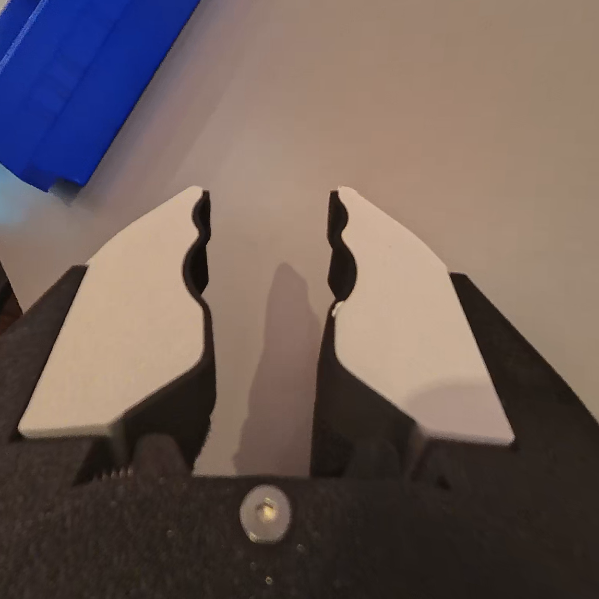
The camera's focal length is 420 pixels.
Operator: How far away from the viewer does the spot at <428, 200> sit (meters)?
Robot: approximately 0.169 meters
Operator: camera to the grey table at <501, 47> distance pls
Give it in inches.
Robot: approximately 6.6 inches
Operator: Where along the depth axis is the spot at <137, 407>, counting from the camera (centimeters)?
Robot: approximately 6.7 centimeters
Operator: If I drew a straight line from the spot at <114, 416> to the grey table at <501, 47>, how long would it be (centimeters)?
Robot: approximately 19.7 centimeters
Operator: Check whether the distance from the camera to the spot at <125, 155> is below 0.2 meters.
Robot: nope
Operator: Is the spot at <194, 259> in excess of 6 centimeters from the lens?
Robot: yep
